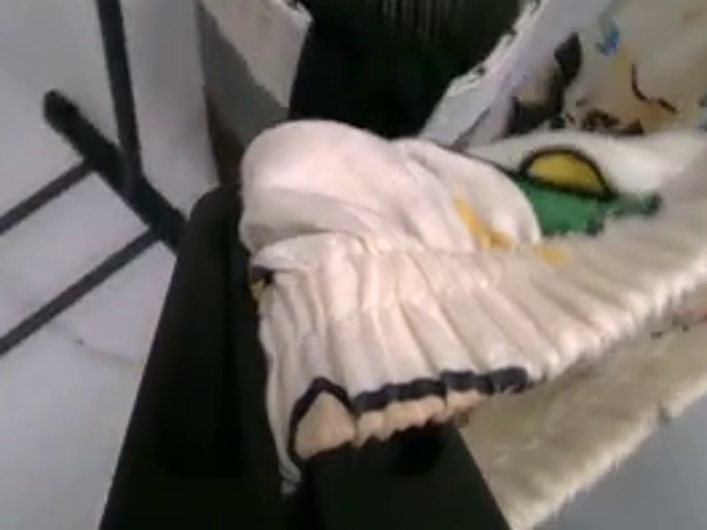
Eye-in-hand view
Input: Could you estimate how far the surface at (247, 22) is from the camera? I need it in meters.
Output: Around 0.774 meters
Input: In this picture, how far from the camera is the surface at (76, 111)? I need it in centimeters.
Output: Around 112.2 centimeters
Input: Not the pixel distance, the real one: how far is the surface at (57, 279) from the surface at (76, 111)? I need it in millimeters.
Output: Around 244 millimeters
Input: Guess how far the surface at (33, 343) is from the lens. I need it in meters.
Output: Around 0.987 meters
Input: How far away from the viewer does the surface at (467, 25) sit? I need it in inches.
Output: Around 40.9 inches
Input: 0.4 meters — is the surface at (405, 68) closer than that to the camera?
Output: Nope
